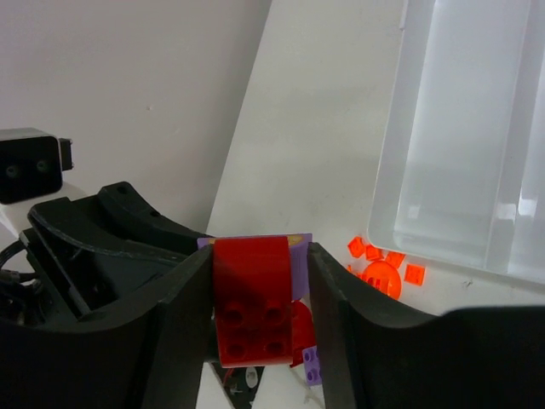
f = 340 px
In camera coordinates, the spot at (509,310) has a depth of 34 millimeters.
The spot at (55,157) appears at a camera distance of 231 millimeters.
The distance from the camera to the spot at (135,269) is 185 millimeters.
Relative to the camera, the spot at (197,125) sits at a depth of 736 millimeters.
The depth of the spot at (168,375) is 82 millimeters.
